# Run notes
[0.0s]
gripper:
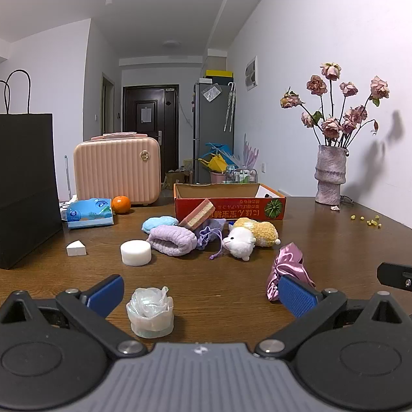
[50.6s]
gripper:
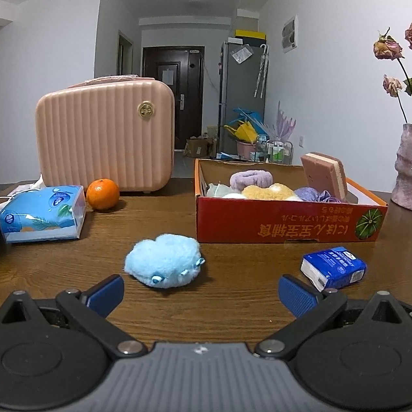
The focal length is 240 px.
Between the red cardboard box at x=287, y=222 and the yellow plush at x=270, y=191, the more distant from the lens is the yellow plush.
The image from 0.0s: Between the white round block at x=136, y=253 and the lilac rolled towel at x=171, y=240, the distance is 8 centimeters.
